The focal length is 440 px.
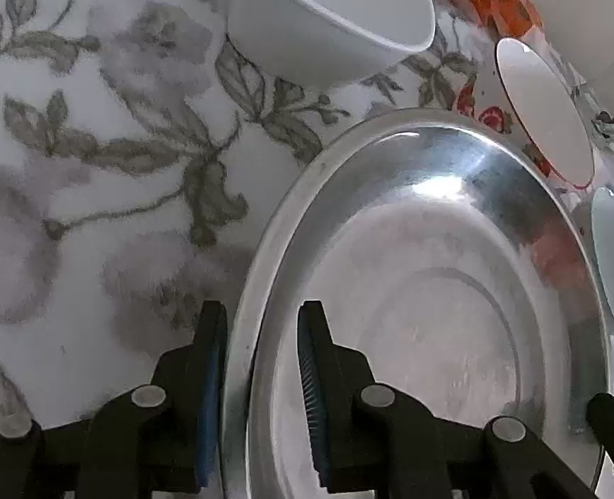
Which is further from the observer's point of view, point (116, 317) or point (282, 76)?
point (282, 76)

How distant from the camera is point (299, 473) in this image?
145 millimetres

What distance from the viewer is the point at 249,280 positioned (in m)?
0.111

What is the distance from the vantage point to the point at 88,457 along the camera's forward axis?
6.0cm

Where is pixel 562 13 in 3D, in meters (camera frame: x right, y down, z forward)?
(0.357, -0.301, 0.447)

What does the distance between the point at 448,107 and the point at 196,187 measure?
0.195 m

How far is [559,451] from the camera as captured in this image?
201mm

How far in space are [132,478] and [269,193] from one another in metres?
0.151

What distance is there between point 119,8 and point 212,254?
13.5 centimetres

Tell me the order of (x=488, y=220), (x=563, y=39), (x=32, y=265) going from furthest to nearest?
(x=563, y=39) > (x=488, y=220) > (x=32, y=265)

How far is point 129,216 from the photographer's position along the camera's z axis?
16.1cm

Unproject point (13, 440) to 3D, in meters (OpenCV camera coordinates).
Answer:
(-0.051, 0.037, 0.060)

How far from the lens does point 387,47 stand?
0.574ft

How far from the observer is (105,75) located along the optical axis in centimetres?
16.8

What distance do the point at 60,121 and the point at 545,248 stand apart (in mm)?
249

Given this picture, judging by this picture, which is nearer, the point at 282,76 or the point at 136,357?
the point at 136,357

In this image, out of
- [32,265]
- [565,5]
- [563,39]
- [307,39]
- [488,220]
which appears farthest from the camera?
[563,39]

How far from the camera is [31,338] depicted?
0.430 ft

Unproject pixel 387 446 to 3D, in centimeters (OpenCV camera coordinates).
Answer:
(1.5, 3.5, 7.1)

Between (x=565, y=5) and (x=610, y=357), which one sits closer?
(x=610, y=357)

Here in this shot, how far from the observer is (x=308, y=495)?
146mm

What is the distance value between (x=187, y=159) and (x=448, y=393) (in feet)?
0.518

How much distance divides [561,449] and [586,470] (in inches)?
0.89
